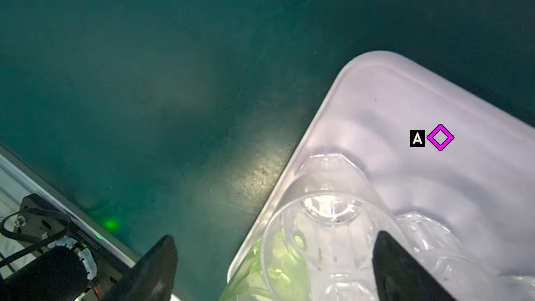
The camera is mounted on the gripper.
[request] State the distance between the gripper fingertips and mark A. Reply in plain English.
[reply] It's 17.3 cm.
